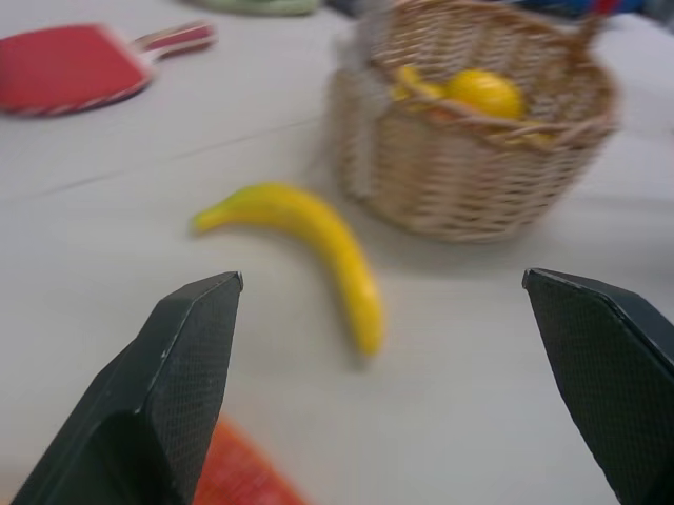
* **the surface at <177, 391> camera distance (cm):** 6
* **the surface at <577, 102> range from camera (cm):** 33
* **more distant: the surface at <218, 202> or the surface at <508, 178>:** surface at <218, 202>
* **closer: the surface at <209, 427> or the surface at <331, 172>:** surface at <209, 427>
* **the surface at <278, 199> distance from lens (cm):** 27
